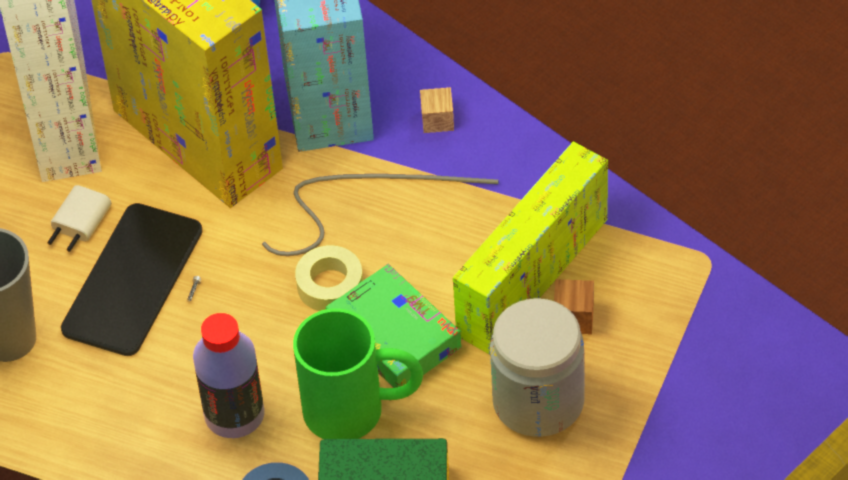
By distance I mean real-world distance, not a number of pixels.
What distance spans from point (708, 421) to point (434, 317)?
0.24m

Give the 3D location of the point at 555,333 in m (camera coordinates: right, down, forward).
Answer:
(0.105, 0.075, 2.370)

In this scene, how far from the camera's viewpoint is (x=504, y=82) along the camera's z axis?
354.1 centimetres

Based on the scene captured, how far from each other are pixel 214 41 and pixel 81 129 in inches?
8.02

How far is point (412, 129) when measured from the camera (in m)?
2.63

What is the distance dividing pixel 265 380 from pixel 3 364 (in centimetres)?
22.4

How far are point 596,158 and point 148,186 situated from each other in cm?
40.4

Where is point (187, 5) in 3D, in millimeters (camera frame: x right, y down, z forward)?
(-196, -194, 2448)

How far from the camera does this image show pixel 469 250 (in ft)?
8.36

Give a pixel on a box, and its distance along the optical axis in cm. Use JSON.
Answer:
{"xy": [401, 322], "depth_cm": 247.3}

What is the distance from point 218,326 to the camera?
7.750 feet

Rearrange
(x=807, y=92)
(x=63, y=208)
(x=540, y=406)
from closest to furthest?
(x=540, y=406) → (x=63, y=208) → (x=807, y=92)

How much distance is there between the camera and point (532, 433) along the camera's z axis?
242.0 centimetres

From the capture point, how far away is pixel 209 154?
2548 mm

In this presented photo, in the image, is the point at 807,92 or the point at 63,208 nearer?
the point at 63,208

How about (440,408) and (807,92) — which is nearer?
(440,408)

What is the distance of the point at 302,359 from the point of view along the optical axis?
2415mm

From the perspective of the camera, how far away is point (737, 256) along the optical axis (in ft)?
11.05
